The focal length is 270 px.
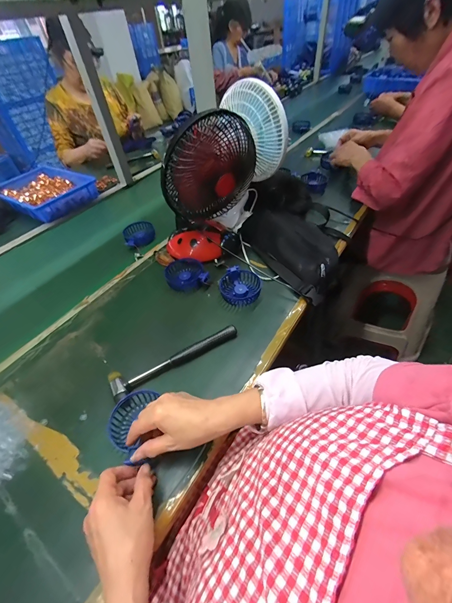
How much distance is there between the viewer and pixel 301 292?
0.568m

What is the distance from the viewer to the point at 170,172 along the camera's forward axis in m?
0.501

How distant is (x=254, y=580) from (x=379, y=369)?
0.249 m

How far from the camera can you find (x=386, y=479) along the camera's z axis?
0.196m

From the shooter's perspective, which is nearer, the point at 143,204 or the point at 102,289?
the point at 102,289

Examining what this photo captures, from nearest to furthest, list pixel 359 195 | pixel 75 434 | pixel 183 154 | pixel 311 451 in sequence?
pixel 311 451 < pixel 75 434 < pixel 183 154 < pixel 359 195

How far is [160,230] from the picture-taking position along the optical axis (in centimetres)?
124.2

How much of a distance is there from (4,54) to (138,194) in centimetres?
190.3

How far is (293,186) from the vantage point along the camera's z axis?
29.79 inches

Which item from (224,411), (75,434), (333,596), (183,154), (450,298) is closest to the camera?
(333,596)

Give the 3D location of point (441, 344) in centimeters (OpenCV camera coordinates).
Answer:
(92.1, 18.5, 116.8)

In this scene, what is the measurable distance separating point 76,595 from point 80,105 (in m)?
1.595

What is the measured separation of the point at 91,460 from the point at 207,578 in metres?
0.251

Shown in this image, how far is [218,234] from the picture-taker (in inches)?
26.81

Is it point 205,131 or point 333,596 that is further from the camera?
point 205,131

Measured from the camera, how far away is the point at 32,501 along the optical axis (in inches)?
14.77

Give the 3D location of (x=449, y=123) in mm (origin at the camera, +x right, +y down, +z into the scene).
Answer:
(405, -322, 496)

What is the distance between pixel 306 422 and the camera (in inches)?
11.21

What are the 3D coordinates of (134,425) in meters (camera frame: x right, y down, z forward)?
(-0.121, 0.164, 0.363)

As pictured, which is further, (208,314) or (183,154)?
(208,314)

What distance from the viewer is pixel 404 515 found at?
179mm

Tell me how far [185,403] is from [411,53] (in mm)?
823

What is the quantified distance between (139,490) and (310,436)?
212 millimetres
